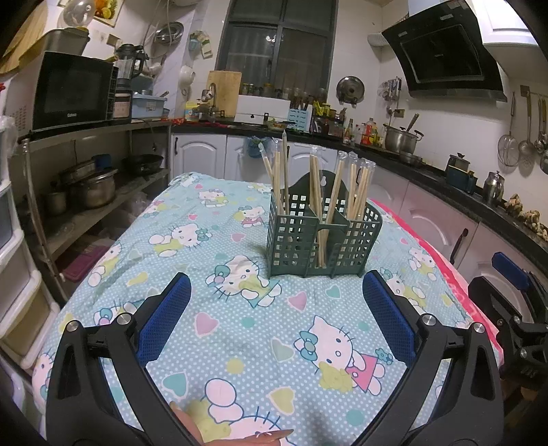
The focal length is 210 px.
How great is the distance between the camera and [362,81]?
1.69 m

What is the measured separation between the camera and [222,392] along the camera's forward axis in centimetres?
14.8

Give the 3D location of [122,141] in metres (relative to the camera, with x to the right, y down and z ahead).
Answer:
(-1.108, -0.564, 1.185)

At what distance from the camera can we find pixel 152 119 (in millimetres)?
1106

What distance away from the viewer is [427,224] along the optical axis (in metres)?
0.62

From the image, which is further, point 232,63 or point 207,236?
point 232,63

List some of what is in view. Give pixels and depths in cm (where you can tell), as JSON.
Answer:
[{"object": "dark green slotted utensil holder", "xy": [322, 240], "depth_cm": 31.6}, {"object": "black counter", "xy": [445, 178]}, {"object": "cartoon-cat tablecloth", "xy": [240, 319], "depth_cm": 24.0}, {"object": "microwave", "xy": [72, 91]}]

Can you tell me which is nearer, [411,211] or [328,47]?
[411,211]

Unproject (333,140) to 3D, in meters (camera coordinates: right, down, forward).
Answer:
(0.547, -0.722, 1.801)

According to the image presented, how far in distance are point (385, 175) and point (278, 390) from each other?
3.275 ft

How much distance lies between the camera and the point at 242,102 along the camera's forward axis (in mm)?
1768

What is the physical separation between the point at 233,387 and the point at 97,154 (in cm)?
143.9

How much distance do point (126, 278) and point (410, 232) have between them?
0.72 meters

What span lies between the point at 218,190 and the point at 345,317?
519mm

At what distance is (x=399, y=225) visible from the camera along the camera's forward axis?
581mm

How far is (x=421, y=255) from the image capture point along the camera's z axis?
418 mm

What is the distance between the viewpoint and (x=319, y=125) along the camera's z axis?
1.81 metres

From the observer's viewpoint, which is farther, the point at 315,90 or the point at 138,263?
the point at 315,90
